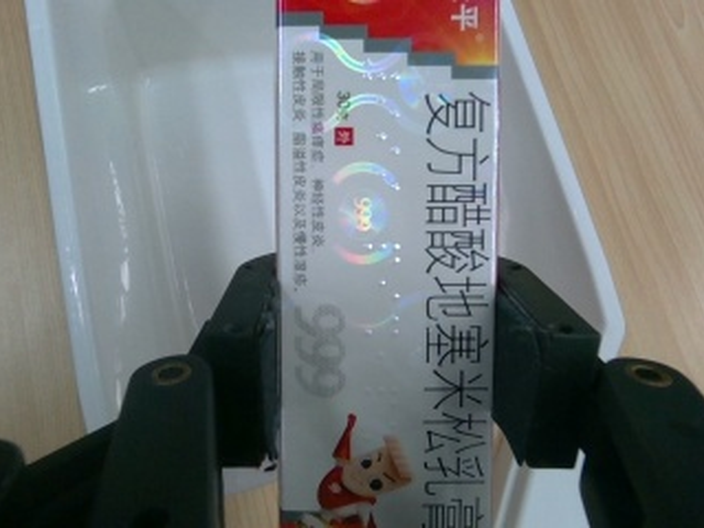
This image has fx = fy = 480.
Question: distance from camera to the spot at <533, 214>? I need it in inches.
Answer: 8.0

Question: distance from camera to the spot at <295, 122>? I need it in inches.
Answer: 3.3

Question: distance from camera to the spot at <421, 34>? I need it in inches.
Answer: 3.3

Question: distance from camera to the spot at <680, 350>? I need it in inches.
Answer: 12.7

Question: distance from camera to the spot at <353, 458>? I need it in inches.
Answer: 3.3

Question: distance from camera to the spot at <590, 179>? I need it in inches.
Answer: 13.4

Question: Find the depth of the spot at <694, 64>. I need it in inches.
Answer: 15.1

